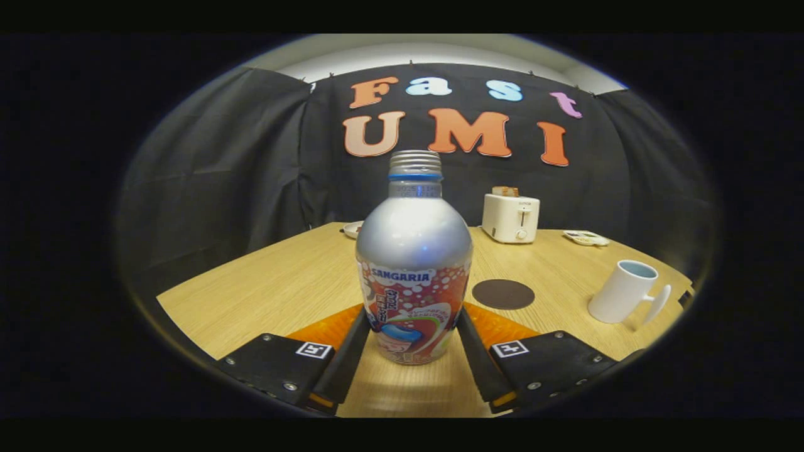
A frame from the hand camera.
the bottle at (413, 263)_width	2.5 inches
farther one between the bottle at (413, 263) and the coaster at (503, 294)	the coaster
sensor-to-table at (277, 282) distance	11.3 inches
